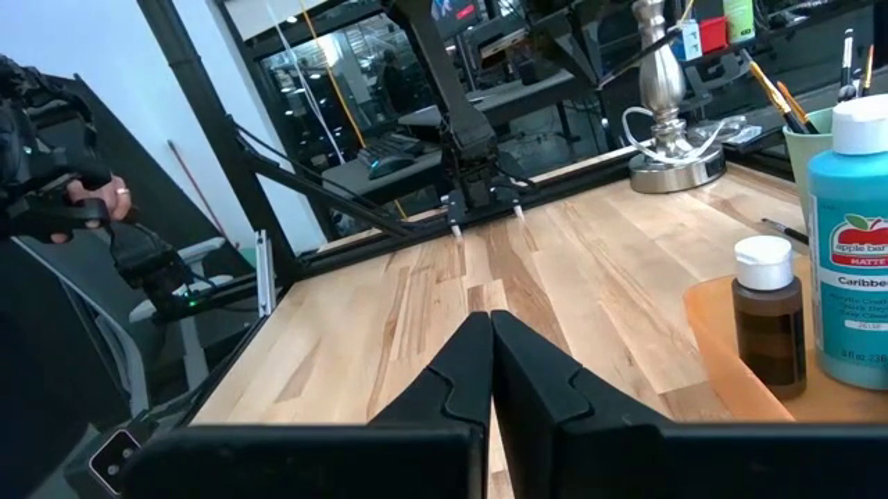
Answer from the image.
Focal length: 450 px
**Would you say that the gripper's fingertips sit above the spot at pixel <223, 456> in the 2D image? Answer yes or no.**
Yes

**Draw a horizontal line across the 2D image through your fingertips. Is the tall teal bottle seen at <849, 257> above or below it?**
Above

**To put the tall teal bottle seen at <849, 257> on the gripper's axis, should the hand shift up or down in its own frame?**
Down

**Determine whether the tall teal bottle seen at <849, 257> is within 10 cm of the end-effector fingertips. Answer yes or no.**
No

